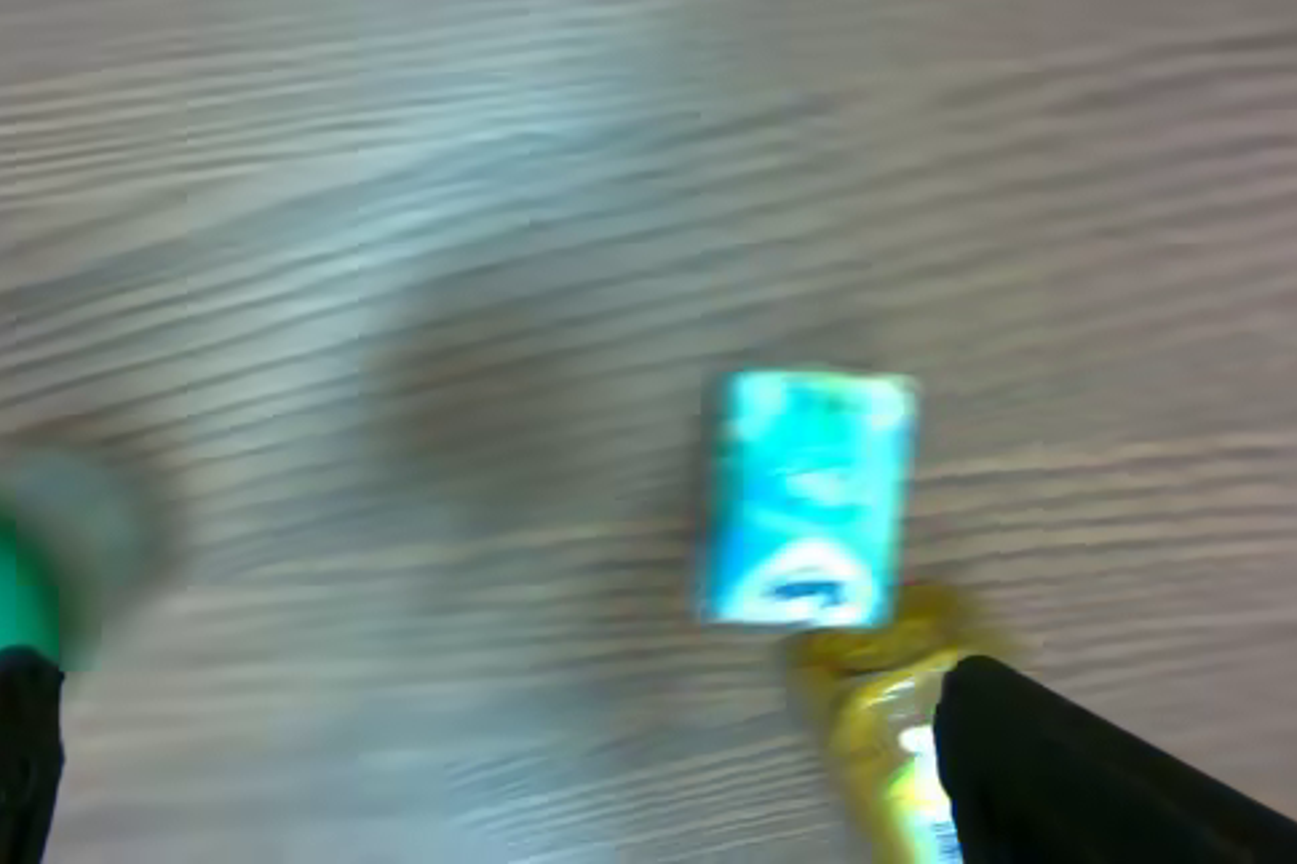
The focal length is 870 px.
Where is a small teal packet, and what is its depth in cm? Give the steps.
Pixel: (816, 426)
Edge pixels: (800, 625), (821, 372)
Span in the image = sqrt((821 - 800)^2 + (625 - 372)^2) = 254 px
True span: about 7.3 cm
Distance = focal length * true span / span in the image = 870 * 7.3 / 254 = 25.0 cm
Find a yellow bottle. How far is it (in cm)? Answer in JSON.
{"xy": [865, 672], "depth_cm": 25.5}
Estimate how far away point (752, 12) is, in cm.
25.4
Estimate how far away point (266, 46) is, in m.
0.250
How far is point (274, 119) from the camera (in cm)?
25.3
